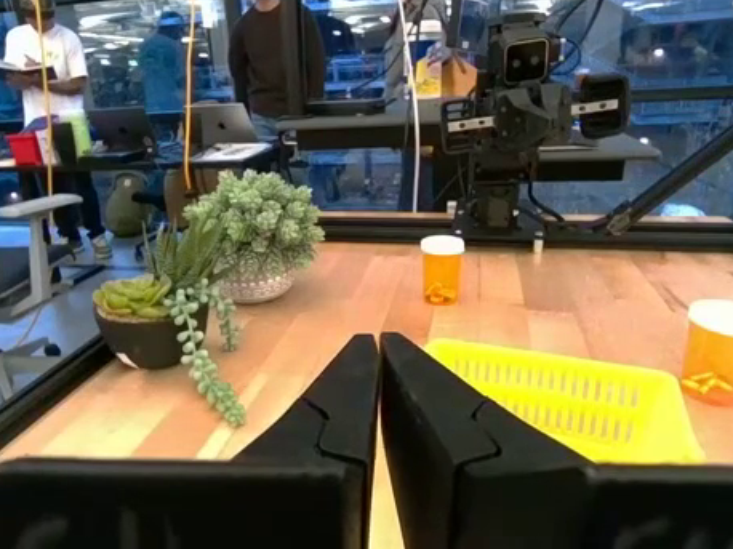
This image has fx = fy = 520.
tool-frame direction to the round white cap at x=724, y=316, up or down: down
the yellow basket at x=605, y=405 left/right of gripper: right
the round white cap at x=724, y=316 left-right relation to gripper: right
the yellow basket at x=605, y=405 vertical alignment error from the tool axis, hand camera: 15cm down
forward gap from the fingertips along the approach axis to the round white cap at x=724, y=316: 24cm
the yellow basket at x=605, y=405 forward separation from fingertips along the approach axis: 19cm
